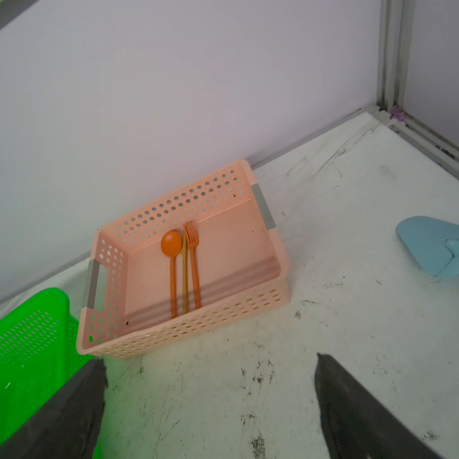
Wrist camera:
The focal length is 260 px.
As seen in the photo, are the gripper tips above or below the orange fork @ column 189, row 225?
below
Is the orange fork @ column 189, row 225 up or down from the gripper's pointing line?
down
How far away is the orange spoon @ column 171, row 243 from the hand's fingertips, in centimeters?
37.1 cm
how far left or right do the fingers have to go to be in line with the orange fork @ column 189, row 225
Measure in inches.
left: 1.0 in
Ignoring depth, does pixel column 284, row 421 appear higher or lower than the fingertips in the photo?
lower
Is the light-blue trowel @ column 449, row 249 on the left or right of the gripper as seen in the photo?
right
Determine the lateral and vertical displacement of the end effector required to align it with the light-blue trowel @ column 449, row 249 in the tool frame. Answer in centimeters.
right: 26.1 cm, down: 5.9 cm
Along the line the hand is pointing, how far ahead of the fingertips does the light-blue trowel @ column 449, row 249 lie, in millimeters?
167 mm
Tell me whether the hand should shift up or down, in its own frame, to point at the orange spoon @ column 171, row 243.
down
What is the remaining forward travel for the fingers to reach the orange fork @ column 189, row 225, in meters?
0.359 m
